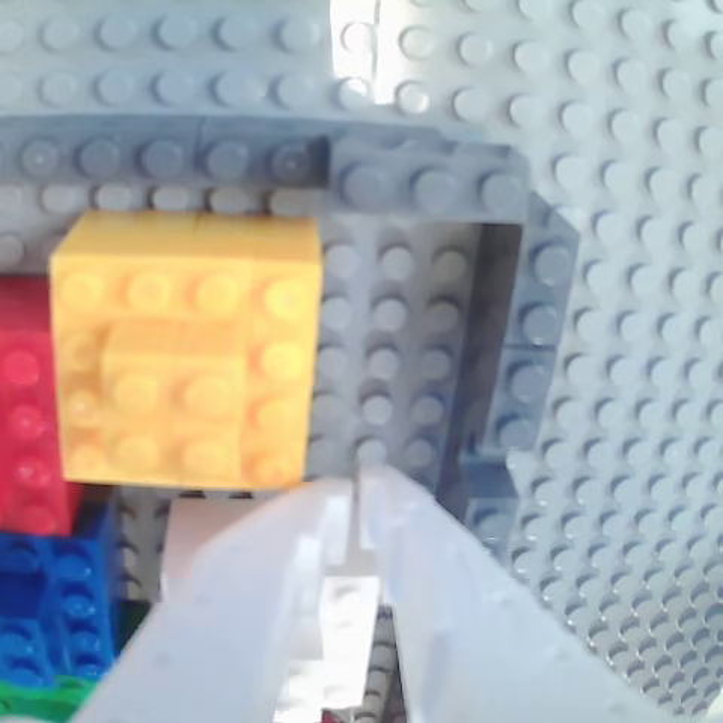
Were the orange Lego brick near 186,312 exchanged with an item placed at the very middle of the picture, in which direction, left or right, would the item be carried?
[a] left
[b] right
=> a
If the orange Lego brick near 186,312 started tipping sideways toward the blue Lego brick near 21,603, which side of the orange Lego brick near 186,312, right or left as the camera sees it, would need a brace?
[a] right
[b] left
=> b
